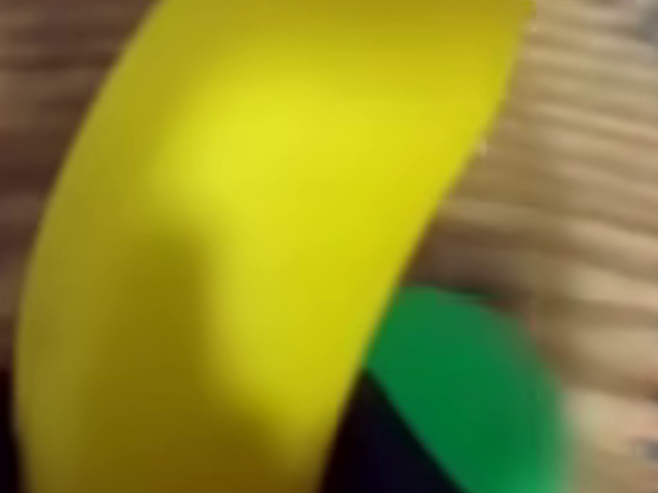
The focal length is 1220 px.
> depth from camera for pixel (x=609, y=7)
In m, please.
0.231 m
> Estimate depth: the pear at (x=481, y=416). In m, please.
0.194 m
> What distance separates pixel (x=38, y=185) from the pear at (x=481, y=416)? In m, please.
0.098 m
> Does pixel (x=553, y=166) sit beyond the 0.1 m mark from the camera?
yes
> Guess how far pixel (x=544, y=238) is from the lens. In m, please.
0.239 m
